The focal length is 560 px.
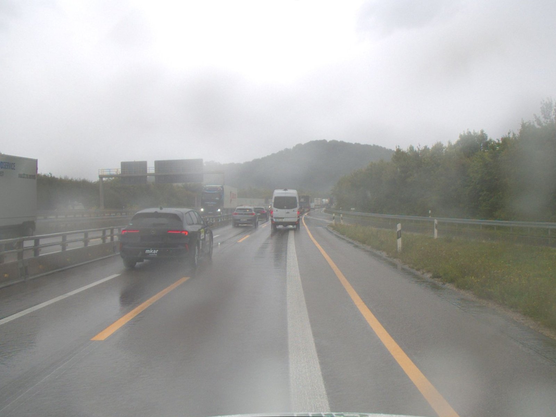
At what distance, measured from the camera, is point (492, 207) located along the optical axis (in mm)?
43540

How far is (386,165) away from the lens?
7931cm

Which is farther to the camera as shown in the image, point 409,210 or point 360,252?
point 409,210

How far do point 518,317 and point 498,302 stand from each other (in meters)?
1.06

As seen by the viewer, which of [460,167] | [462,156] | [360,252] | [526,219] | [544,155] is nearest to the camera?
[360,252]

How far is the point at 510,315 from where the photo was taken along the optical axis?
8161 mm

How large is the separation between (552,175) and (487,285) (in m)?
30.5

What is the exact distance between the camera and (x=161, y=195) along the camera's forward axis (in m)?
12.7

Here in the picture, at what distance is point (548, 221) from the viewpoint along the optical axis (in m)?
36.4

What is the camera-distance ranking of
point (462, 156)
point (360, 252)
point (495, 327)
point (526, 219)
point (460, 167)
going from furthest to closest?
point (462, 156) > point (460, 167) > point (526, 219) > point (360, 252) > point (495, 327)

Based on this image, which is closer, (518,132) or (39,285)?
(39,285)

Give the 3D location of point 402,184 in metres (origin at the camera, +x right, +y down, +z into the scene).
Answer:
(15.19, -2.83, 67.85)

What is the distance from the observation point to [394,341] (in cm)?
649

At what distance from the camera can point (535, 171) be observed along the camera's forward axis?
38.8 metres

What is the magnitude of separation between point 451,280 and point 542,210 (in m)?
32.5

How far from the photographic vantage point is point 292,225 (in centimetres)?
3738

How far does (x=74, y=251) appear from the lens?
13819mm

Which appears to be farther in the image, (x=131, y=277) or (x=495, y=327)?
(x=131, y=277)

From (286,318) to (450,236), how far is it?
18973 millimetres

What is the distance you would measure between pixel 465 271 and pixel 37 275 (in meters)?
9.09

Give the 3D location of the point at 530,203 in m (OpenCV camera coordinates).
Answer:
(18.20, -0.33, 39.93)

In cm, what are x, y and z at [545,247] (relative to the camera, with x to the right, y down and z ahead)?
(892, 125, 1847)

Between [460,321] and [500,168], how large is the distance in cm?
4133
